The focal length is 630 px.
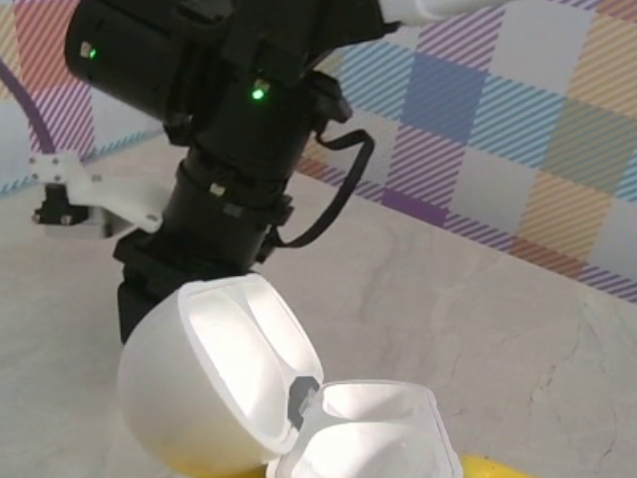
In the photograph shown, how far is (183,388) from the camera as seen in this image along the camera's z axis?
0.07 m

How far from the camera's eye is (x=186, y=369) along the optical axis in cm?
6.9

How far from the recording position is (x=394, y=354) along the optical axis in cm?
50.8

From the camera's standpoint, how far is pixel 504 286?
62.0 centimetres

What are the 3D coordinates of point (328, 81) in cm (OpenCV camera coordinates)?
(0.5, -7.9, 31.9)

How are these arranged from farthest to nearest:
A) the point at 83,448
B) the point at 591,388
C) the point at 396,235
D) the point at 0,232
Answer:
1. the point at 396,235
2. the point at 0,232
3. the point at 591,388
4. the point at 83,448

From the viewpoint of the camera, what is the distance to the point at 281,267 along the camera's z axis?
1.944ft

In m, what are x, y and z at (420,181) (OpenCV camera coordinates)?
(0.128, -0.071, 0.780)

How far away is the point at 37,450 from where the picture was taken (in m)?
0.39

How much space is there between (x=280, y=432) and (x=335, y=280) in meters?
0.52

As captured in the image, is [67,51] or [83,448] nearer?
[67,51]

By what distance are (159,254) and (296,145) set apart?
0.299 ft

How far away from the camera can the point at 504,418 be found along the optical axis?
462mm

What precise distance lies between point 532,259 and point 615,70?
236 mm

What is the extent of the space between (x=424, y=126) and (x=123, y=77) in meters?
0.49

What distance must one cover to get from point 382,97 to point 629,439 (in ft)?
1.55

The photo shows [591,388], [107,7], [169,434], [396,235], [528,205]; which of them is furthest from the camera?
[528,205]

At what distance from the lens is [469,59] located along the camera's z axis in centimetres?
69.1

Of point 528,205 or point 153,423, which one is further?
point 528,205

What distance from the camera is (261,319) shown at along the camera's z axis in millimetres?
89

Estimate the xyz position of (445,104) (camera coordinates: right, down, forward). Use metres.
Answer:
(0.149, -0.157, 0.725)

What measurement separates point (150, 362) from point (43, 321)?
460 millimetres

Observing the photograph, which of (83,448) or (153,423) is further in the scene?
(83,448)
